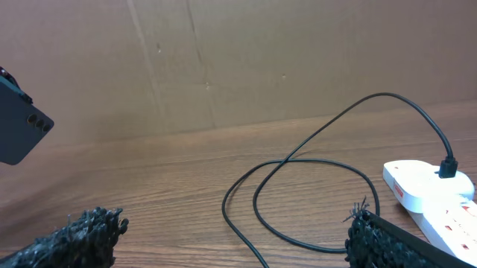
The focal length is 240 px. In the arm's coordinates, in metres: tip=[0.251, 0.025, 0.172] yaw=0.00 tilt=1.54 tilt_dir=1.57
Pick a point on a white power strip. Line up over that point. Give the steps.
White power strip: at (434, 197)
Going straight down, the gripper lands: below the image
Gap right in the image ≈ 0.193 m
Gap up in the image ≈ 0.133 m
Image right, in the arm's axes = (cos(yaw), sin(yaw)) = (cos(0.00), sin(0.00)) = (1.000, 0.000)
Image up, in the arm's axes = (-sin(yaw), cos(yaw)) = (0.000, 1.000)
Move = gap right × image right + gap up × image up = 0.193 × (1.000, 0.000) + 0.133 × (0.000, 1.000) = (0.193, 0.133) m
Goal = tip + move = (0.251, 0.025) + (0.193, 0.133) = (0.444, 0.158) m
Length of the move = √(0.193² + 0.133²) = 0.234 m
Lined up before moving (within 0.02 m)? 0.234 ≥ 0.02, so no
